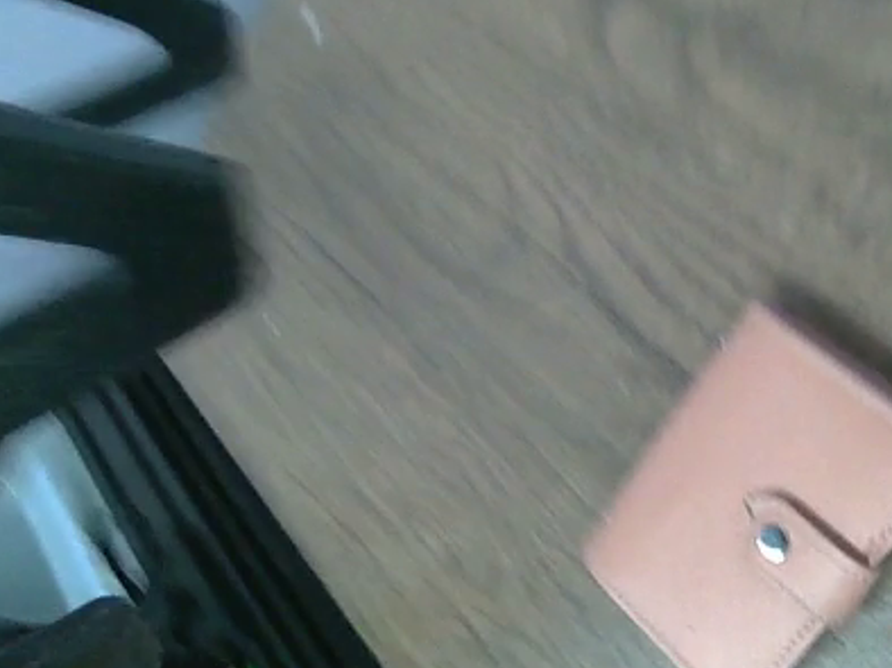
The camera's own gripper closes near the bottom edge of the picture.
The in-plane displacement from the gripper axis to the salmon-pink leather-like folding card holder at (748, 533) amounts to 0.064 metres right and 0.093 metres down.
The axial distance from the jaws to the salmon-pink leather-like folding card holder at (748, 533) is 0.142 metres.
